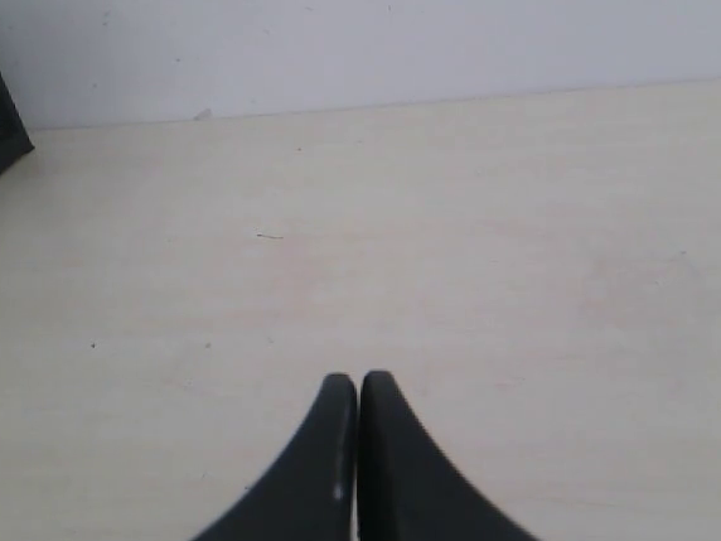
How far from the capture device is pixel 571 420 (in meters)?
0.316

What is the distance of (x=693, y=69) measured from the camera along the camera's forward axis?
0.601 meters

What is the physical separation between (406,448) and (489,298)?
315 millimetres

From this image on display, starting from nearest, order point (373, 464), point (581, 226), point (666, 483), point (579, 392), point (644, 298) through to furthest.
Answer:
point (373, 464) < point (666, 483) < point (579, 392) < point (644, 298) < point (581, 226)

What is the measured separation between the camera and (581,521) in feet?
0.903

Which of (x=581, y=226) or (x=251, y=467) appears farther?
(x=581, y=226)

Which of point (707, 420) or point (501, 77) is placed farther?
point (501, 77)

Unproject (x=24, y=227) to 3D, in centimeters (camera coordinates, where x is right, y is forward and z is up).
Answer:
(-28.1, 52.4, 3.6)

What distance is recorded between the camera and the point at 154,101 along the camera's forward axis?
65.8 centimetres

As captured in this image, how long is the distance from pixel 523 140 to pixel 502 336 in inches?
9.85

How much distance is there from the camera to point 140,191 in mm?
555

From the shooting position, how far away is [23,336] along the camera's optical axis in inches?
16.31

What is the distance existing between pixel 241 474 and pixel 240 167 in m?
0.329

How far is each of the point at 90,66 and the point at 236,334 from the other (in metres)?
0.404

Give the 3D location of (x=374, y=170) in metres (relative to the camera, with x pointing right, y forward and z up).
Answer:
(0.013, 0.539, 0.087)

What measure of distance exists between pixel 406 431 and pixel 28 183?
599mm

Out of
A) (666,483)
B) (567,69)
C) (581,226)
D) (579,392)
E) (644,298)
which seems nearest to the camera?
(666,483)

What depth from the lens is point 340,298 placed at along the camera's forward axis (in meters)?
0.410

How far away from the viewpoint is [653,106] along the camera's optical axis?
0.578 metres

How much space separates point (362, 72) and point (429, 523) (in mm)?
597

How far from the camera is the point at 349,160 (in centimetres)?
55.8

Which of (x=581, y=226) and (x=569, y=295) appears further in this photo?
(x=581, y=226)

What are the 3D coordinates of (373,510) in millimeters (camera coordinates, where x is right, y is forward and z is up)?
(2, 87, -33)
